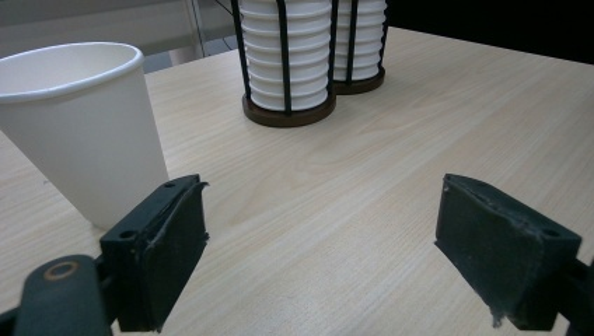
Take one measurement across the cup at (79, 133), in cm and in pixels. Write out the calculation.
Real size ≈ 12.3 cm
Edge pixels: (61, 45), (100, 227)
Size in pixels = √((100 - 61)² + (227 - 45)²) = 186 px
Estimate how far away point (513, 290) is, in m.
0.068
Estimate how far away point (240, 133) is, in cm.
30.6
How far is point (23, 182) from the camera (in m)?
0.256
